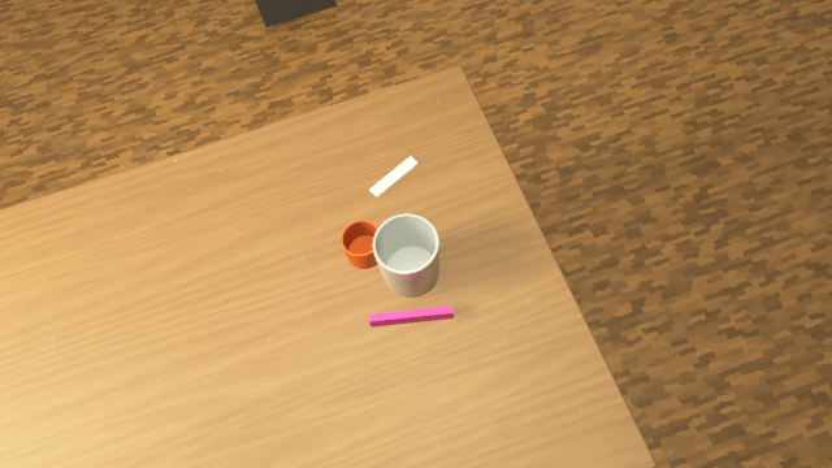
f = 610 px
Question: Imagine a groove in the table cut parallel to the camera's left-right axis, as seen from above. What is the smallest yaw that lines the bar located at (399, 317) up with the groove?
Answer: 5 deg

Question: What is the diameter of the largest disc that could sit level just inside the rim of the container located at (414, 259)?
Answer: 66 mm

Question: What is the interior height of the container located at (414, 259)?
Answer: 74 mm

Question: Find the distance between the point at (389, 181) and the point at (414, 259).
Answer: 118 mm

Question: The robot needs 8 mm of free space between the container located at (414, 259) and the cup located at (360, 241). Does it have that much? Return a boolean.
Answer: false

